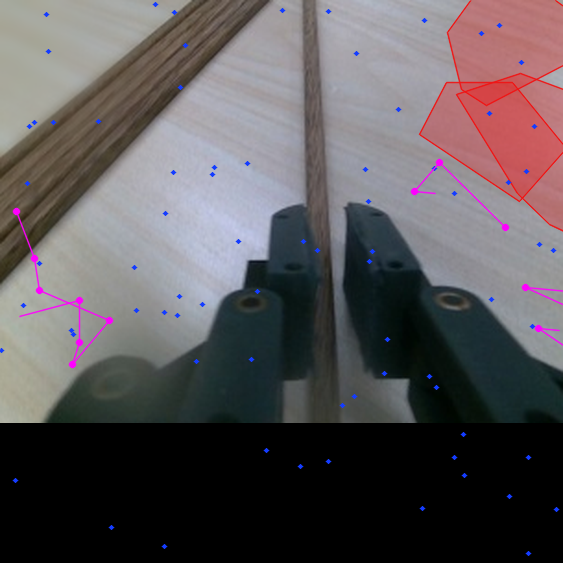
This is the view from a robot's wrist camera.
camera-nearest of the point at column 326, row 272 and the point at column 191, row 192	point at column 326, row 272
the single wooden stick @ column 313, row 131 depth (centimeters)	13.8
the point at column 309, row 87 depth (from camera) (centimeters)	14.8
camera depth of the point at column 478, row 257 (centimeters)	11.1
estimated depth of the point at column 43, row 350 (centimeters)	11.0
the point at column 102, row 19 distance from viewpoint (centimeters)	18.1
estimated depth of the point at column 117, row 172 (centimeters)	13.8
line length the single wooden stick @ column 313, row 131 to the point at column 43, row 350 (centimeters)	10.4
